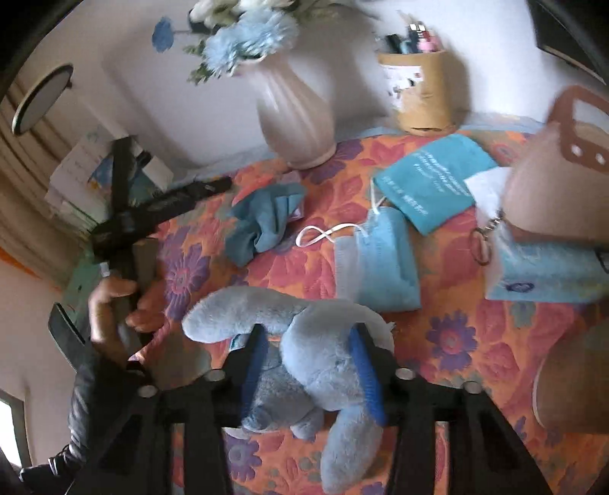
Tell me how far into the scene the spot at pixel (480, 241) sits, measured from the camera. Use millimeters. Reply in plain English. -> The range from the camera to the spot at pixel (480, 241) is 157 mm.
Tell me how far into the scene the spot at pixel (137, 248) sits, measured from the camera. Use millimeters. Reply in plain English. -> The range from the camera to the spot at pixel (137, 248) is 186 mm.
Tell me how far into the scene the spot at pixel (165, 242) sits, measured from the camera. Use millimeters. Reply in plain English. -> The range from the camera to the spot at pixel (165, 242) is 365 mm.
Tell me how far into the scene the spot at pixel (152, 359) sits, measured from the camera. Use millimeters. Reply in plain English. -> The range from the camera to the spot at pixel (152, 359) is 240 mm.
